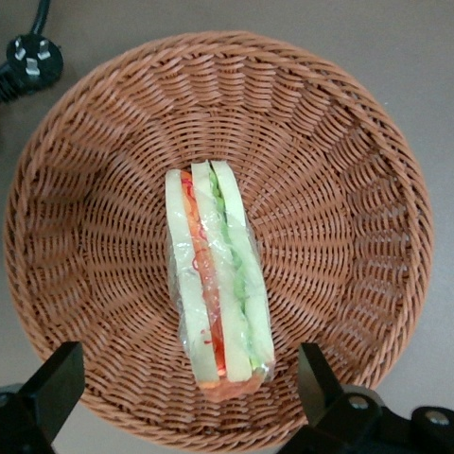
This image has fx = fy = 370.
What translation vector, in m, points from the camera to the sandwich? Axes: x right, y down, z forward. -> (-0.003, 0.025, 0.212)
